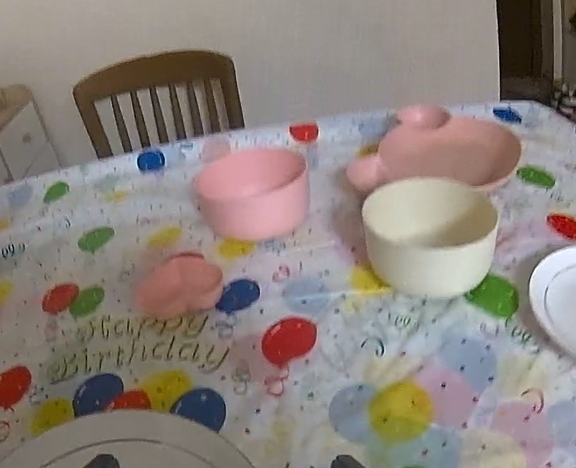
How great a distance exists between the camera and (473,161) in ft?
1.96

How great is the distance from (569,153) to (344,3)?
884 mm

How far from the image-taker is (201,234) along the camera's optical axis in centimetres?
54.3

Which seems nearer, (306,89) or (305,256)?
(305,256)

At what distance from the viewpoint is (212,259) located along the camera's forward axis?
0.50 m

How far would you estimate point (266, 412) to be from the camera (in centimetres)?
34.0

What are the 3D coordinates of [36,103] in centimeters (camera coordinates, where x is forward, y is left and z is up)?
(133.9, 67.9, 39.2)

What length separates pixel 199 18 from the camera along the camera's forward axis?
4.244ft

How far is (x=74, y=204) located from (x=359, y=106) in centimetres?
98.8

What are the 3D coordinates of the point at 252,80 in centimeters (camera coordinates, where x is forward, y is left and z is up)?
(139.9, 8.8, 41.8)

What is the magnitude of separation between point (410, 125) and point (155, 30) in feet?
2.94

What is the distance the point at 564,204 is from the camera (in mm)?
513

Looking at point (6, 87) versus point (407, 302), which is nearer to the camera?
point (407, 302)

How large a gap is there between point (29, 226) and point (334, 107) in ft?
3.31

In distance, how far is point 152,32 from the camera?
129.5cm

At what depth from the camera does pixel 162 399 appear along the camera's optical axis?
361 millimetres

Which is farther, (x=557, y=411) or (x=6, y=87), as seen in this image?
(x=6, y=87)

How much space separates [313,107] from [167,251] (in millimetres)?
1024

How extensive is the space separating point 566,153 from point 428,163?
19.2 centimetres

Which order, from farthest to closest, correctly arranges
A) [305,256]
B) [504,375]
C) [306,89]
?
[306,89], [305,256], [504,375]

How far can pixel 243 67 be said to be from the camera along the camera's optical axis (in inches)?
54.20

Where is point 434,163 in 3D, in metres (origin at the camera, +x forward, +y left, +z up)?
(0.608, -0.172, 0.087)

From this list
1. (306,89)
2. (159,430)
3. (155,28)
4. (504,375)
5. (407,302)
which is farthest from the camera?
(306,89)
